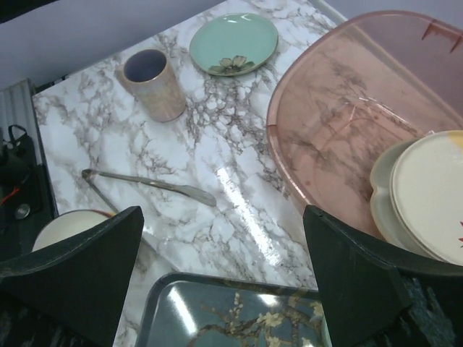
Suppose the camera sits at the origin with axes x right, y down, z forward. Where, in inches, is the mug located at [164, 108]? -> (-5.2, -5.1, 21.5)
